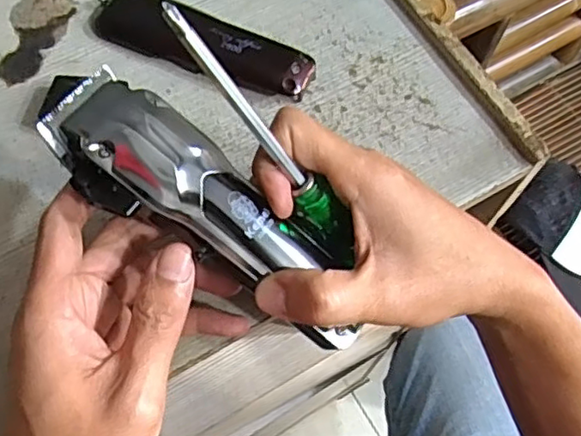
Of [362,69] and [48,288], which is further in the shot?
[362,69]

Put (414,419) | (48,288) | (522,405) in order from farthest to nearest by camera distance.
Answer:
(414,419) → (522,405) → (48,288)

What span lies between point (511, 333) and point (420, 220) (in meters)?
0.088

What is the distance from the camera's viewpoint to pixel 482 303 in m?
0.299

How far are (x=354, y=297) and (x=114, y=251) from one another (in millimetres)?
116

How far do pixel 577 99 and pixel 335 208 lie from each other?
37.58 inches

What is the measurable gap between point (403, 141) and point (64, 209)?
0.649 feet

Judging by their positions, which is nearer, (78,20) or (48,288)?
(48,288)

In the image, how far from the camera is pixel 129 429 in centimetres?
25.9

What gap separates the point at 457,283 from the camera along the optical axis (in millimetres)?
288

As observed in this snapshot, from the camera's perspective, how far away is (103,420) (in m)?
0.257

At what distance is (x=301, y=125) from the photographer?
280mm

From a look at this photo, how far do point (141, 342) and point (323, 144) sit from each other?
0.378 ft

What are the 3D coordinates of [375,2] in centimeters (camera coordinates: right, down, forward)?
(5.8, -14.6, 41.9)

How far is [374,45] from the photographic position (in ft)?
1.329

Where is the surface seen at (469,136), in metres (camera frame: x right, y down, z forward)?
(0.109, -0.049, 0.380)

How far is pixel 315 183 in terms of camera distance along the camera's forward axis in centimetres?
28.7

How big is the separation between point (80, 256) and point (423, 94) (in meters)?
0.226

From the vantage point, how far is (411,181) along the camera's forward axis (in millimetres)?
290

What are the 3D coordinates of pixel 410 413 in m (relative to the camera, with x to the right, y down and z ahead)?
(0.132, 0.213, 0.705)

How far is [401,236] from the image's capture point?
0.283 meters

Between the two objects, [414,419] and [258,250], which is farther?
[414,419]

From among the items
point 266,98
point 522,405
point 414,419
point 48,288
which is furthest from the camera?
point 414,419
